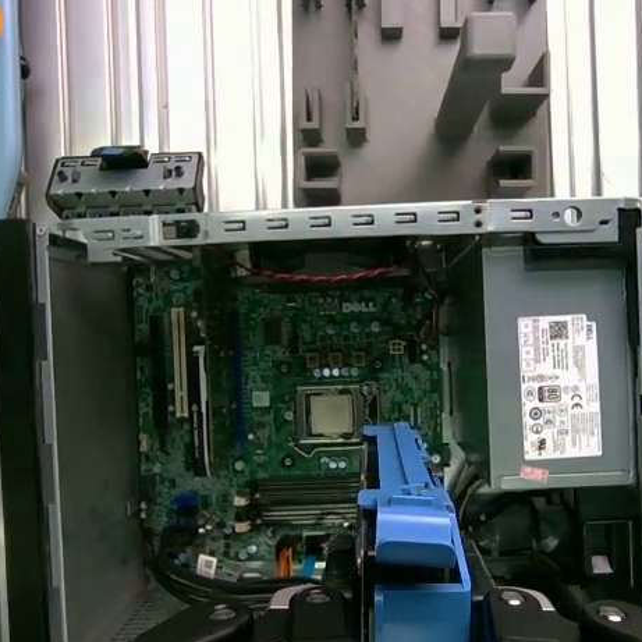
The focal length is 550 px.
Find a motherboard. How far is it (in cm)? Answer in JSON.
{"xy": [266, 375], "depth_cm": 43.9}
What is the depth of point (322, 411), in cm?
43.5
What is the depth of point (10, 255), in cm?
28.3
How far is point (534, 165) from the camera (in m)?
0.411
